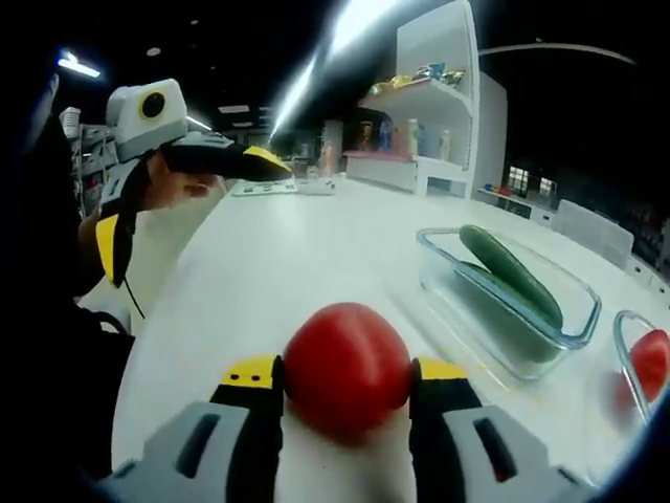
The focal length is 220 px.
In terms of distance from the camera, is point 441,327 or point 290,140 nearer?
point 441,327

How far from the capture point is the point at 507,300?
113mm

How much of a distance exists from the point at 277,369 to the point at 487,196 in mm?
2969

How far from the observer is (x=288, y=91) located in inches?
163.38

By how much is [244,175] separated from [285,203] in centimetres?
42.5

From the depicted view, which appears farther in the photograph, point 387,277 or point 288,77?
point 288,77

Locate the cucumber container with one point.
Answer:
(571, 335)

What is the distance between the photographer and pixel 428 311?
0.195m

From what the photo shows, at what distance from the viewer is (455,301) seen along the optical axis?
0.207 metres

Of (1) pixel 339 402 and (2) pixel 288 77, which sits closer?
(1) pixel 339 402

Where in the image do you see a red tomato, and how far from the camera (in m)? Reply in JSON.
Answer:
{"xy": [347, 351], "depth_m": 0.079}

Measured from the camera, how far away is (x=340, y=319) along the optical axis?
0.095 m

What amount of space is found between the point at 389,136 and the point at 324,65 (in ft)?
11.961

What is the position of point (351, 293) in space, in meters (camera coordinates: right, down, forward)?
(0.005, 0.041, 0.217)

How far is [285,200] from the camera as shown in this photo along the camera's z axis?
0.612 meters

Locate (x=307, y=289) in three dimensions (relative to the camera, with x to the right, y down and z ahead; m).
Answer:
(-0.040, 0.037, 0.219)

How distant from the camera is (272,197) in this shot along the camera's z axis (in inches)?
26.00

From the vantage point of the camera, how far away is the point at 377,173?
1093 millimetres

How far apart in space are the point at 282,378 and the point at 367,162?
1216 mm

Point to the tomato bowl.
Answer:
(619, 357)
